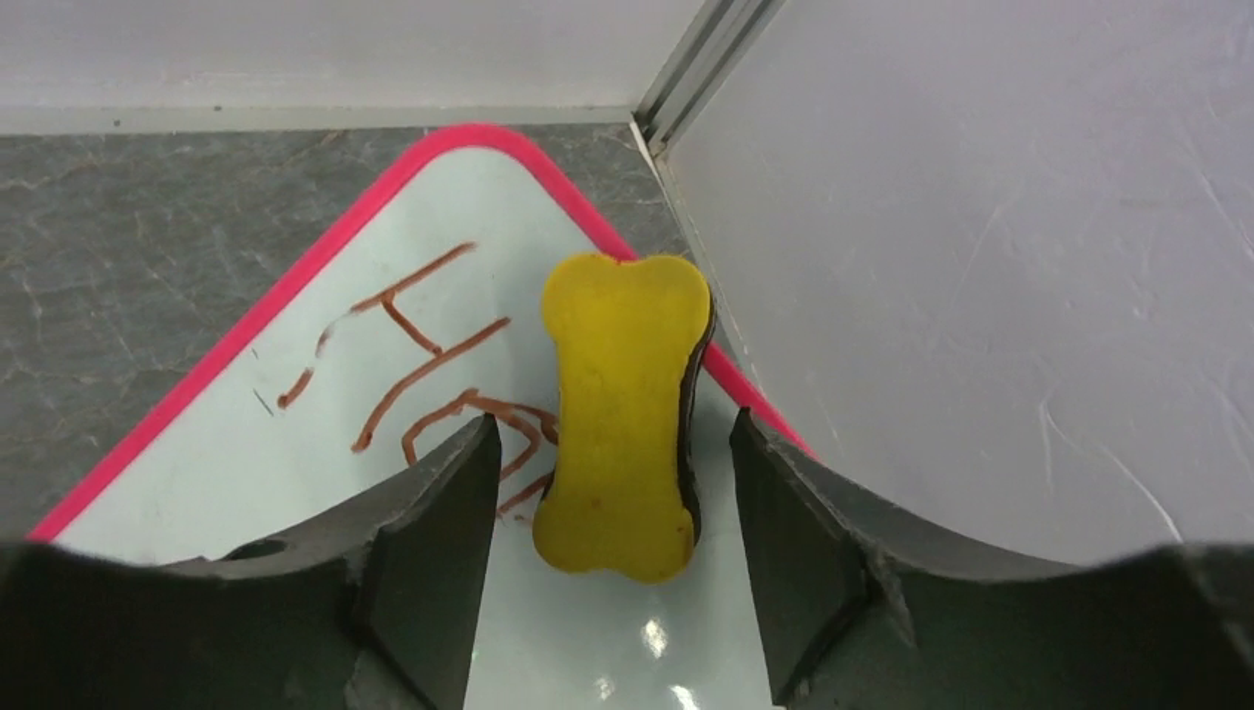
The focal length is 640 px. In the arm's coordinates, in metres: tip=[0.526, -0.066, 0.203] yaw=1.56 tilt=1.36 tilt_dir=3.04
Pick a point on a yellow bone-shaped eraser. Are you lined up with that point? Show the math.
Yellow bone-shaped eraser: at (624, 309)
Going straight down, the gripper lands at: (617, 429)
Error right in the picture: about -0.010 m
Error up in the picture: about 0.016 m
Picture right, in the arm's axes = (cos(yaw), sin(yaw)) = (cos(1.56), sin(1.56)) = (0.011, 1.000)
Picture up, in the arm's axes = (-sin(yaw), cos(yaw)) = (-1.000, 0.011)
Move = error right * picture right + error up * picture up = -0.010 * (0.011, 1.000) + 0.016 * (-1.000, 0.011) = (-0.016, -0.010) m
New position = tip + move = (0.526, -0.066) + (-0.016, -0.010) = (0.510, -0.076) m
Length of the move = sqrt((-0.016)^2 + (-0.010)^2) = 0.019 m
Lined up (within 0.02 m)? 0.019 < 0.02, so yes
